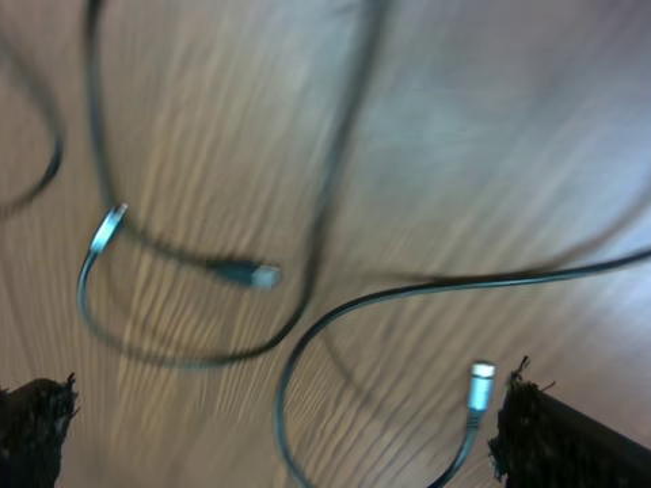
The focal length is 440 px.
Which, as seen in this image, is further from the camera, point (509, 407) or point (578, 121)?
point (578, 121)

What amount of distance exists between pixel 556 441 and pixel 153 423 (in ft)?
1.328

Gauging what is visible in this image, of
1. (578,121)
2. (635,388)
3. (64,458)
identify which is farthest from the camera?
(64,458)

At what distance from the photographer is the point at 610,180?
0.192 metres

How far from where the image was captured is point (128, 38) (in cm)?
21.1

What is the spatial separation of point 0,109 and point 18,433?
0.861 feet

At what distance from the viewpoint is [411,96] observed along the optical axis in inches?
7.61

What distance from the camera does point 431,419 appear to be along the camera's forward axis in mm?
297

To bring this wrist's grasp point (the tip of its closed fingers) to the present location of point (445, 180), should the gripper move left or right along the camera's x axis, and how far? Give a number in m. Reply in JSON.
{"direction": "right", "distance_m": 0.063}

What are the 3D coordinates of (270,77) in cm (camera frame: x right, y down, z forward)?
(-2.6, -7.8, 20.4)

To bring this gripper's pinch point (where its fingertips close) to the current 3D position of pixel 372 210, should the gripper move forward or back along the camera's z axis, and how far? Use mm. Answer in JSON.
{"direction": "forward", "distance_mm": 133}

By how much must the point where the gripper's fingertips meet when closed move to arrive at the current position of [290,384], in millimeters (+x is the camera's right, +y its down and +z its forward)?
(-17, 67, 222)

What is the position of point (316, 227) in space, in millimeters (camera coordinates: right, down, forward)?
(-5, -9, 241)

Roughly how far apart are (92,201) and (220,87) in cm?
12.8

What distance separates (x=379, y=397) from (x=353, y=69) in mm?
210

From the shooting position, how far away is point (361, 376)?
0.293 m

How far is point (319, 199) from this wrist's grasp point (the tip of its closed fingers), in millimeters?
149

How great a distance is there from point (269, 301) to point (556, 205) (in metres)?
0.167

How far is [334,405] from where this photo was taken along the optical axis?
0.317 meters

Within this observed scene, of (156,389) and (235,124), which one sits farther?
(156,389)

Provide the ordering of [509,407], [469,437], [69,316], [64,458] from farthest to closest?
[64,458], [69,316], [469,437], [509,407]

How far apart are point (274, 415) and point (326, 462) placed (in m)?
0.061

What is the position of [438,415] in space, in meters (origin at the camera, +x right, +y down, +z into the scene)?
(0.073, 0.112, 0.293)

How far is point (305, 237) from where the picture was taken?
24.6 centimetres

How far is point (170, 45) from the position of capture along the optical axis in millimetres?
207

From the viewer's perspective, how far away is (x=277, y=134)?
21.8 cm

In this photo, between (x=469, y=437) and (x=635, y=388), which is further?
(x=469, y=437)
